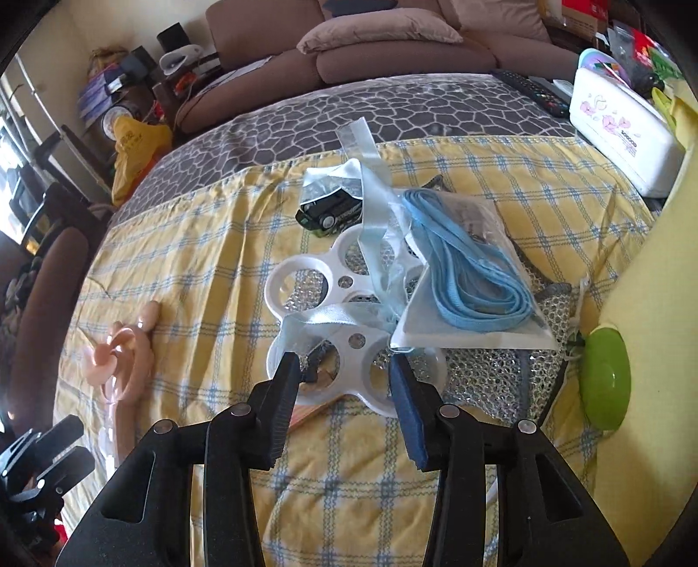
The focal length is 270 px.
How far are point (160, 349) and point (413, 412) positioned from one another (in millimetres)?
200

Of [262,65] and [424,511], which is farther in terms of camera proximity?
[262,65]

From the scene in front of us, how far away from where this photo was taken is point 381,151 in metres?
0.236

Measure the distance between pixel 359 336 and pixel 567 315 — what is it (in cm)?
11.1

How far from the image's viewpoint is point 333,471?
11.6 centimetres

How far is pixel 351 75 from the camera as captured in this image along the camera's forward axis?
677 millimetres

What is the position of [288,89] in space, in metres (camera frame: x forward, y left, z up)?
(0.730, 0.188, 0.695)

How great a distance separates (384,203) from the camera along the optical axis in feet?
0.455

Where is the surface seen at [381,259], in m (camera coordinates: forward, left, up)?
(0.146, -0.021, 0.017)

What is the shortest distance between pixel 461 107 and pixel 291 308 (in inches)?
12.85

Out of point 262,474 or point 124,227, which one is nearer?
point 262,474

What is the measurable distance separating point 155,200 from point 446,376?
45.1 cm

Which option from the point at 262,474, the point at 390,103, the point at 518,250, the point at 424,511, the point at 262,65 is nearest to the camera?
the point at 424,511

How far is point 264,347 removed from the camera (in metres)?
0.163

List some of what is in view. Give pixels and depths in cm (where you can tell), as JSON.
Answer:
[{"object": "yellow tub", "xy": [654, 349]}, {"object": "white flowered box", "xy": [623, 131]}, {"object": "pale blue ribbon", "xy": [371, 196], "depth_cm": 14.0}, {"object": "black battery pack", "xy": [331, 214], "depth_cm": 18.1}, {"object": "blue cord", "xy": [467, 270]}]

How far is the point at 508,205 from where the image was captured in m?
0.173

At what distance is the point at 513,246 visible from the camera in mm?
152

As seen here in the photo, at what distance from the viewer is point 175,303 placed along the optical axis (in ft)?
0.654
